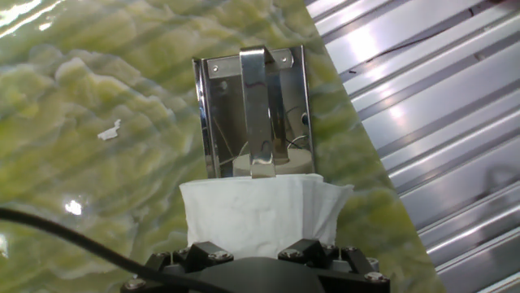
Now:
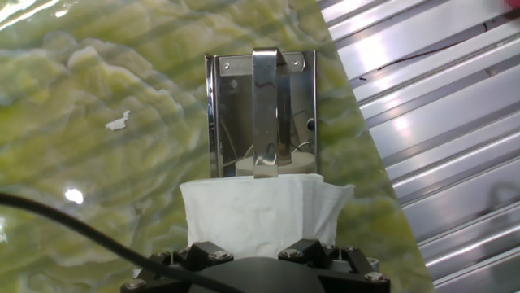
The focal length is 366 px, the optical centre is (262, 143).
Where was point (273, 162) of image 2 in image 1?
[269, 161]
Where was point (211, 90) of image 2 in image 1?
[202, 94]
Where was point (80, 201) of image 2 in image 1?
[78, 212]
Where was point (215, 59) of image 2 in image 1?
[203, 62]
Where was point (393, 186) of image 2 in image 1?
[390, 176]
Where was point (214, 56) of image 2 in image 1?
[201, 59]
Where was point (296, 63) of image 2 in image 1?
[284, 59]
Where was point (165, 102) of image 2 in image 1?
[155, 109]
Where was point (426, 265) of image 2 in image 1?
[427, 252]
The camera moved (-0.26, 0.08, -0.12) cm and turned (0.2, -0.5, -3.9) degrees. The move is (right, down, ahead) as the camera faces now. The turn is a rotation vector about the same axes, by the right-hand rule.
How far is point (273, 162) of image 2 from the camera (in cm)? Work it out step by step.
Same point in image 1: (269, 161)
Lens distortion: small
Without the rotation = (269, 161) rotated by (-0.2, 0.5, 3.9) degrees = (271, 163)
Parallax in x = 271 − 273 = -2 px, too small to triangulate
Estimated depth ≈ 24.9 cm
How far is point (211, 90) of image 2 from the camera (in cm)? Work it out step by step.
Same point in image 1: (202, 94)
Lens distortion: small
Without the rotation = (202, 94) rotated by (-0.2, 0.5, 3.9) degrees = (209, 92)
Parallax in x = 209 − 211 = -2 px, too small to triangulate
Estimated depth ≈ 34.8 cm
